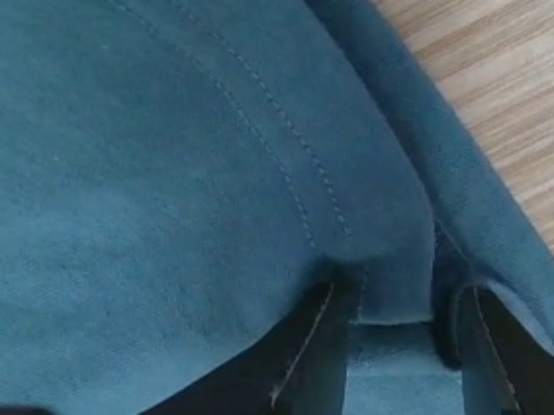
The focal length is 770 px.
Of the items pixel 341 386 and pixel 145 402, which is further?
pixel 145 402

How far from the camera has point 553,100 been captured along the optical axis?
0.441ft

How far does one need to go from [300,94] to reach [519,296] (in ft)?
0.19

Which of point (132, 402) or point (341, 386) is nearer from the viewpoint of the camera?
point (341, 386)

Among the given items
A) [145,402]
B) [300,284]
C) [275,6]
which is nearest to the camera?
[275,6]

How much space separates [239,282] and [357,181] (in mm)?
34

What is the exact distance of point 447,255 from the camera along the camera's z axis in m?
0.15

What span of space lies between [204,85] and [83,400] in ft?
0.27

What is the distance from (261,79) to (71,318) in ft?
0.23

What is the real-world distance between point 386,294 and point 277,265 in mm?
23

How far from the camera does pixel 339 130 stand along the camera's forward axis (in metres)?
0.14

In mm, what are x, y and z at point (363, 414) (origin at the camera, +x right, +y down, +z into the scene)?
(19, 46, 169)

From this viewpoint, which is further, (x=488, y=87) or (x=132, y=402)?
(x=132, y=402)

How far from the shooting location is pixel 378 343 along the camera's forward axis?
16.0 centimetres

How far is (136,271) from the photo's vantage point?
163mm

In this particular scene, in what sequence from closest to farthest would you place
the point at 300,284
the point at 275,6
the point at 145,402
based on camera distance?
the point at 275,6
the point at 300,284
the point at 145,402

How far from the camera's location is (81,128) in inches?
5.87

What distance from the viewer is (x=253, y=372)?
3.91 inches

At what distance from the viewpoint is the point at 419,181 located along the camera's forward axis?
0.463 feet

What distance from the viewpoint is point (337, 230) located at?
14.8 centimetres

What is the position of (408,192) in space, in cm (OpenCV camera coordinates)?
(2.4, -0.3, 14.2)

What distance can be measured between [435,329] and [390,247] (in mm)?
23

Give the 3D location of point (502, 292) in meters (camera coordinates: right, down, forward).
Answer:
(0.044, 0.017, 0.147)
